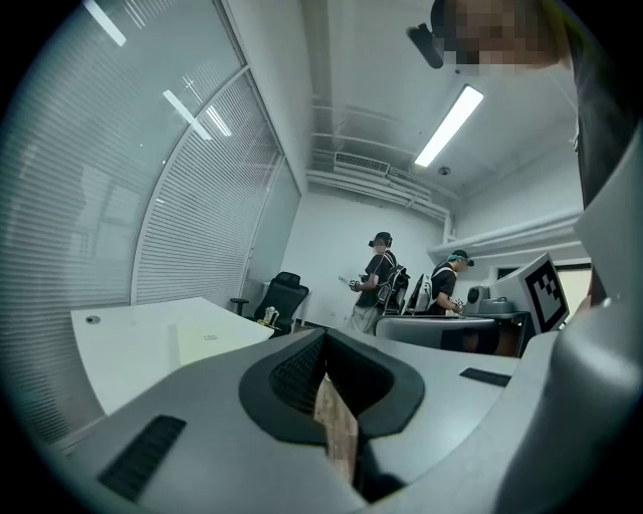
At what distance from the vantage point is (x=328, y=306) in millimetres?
2636

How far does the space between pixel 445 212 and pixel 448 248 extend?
0.74 meters

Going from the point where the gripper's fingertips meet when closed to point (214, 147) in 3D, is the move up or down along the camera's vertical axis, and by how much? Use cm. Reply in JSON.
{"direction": "up", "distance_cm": 74.5}

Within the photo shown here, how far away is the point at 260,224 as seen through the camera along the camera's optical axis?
5.318ft

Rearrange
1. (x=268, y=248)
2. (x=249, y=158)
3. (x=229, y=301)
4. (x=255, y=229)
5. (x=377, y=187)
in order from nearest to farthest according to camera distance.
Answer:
(x=249, y=158), (x=229, y=301), (x=255, y=229), (x=268, y=248), (x=377, y=187)

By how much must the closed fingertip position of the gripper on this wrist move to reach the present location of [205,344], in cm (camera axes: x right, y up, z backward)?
(-46.5, -29.9, -34.0)

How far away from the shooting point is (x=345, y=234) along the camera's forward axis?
110.97 inches

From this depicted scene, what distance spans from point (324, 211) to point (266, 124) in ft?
6.14

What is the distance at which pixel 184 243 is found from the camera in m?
0.74

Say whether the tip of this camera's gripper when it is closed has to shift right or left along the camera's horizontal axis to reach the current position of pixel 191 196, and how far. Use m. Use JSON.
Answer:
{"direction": "left", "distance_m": 0.790}

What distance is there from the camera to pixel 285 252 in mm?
2704

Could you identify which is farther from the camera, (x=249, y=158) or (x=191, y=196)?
(x=249, y=158)

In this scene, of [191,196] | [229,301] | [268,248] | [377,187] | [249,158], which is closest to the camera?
[191,196]

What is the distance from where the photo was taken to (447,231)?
232.9cm

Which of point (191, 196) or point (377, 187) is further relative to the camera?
point (377, 187)

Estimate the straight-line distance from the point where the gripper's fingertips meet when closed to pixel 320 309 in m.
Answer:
2.69

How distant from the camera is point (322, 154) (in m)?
2.55

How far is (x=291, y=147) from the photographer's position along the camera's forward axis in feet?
5.65

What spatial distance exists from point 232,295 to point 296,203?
6.245 feet

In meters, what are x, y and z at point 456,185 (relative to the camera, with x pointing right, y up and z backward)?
(2.620, 1.364, -2.225)

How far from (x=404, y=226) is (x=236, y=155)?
3036 mm

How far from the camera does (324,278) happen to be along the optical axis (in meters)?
2.69

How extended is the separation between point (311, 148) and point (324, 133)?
0.35 m

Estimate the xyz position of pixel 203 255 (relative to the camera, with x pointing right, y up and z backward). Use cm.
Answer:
(-85.9, -0.6, -92.6)

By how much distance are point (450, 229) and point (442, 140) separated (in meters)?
1.92

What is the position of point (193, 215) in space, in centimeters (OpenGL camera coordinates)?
(-80.5, 24.6, -75.8)

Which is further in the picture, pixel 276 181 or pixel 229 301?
pixel 276 181
